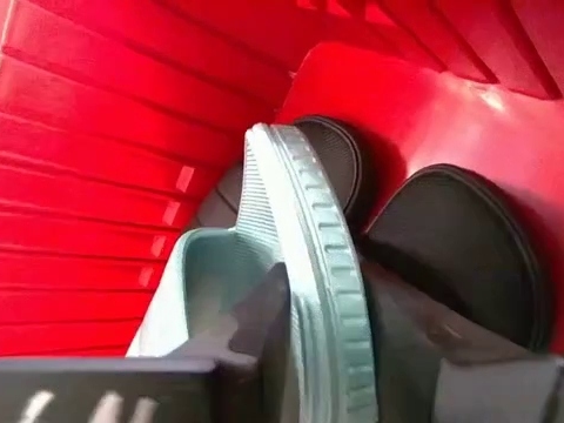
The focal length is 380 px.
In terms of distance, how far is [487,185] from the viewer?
16.9cm

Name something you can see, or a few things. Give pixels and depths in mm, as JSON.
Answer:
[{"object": "black slides", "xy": [461, 259], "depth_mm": 165}, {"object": "sage green slide", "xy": [296, 235], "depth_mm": 98}]

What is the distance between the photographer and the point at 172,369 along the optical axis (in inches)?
1.40

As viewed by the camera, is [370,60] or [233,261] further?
[370,60]

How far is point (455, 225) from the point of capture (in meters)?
0.169

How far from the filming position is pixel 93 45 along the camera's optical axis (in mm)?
241

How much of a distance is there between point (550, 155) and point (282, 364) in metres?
0.165

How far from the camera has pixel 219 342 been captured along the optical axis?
0.062 metres

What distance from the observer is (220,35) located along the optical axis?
0.908 ft

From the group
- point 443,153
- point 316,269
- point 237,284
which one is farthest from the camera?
point 443,153

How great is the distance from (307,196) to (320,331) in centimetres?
3.5

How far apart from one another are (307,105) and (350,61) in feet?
0.155

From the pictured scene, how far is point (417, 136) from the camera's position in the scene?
0.741 ft

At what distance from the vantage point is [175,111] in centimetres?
28.8

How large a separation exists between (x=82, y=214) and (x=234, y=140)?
13.2cm

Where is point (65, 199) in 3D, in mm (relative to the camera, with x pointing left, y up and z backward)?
(156, 9, -275)

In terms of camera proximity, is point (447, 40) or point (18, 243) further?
point (18, 243)

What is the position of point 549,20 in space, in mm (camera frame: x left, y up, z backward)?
(-83, 59, -115)
